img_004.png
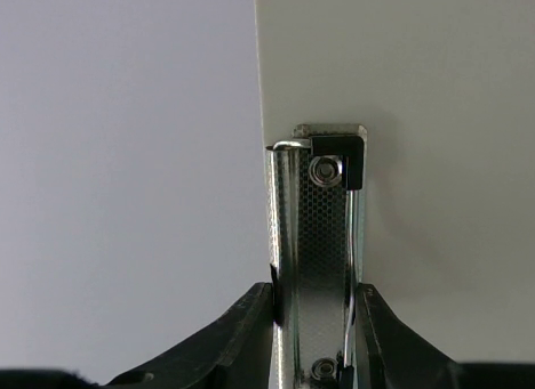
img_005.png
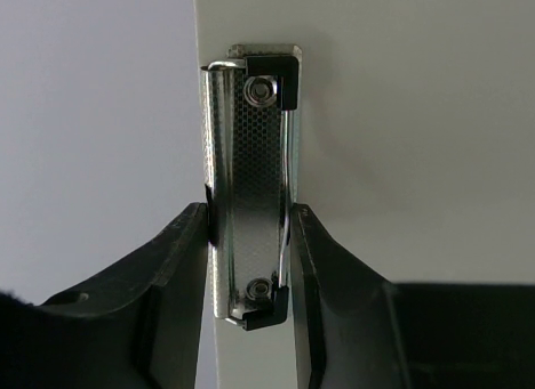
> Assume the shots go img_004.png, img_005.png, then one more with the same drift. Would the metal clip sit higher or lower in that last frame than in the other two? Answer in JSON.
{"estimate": "higher"}
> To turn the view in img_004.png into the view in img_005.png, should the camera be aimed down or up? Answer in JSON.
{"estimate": "down"}
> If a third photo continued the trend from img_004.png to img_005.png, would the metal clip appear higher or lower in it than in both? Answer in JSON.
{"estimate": "higher"}
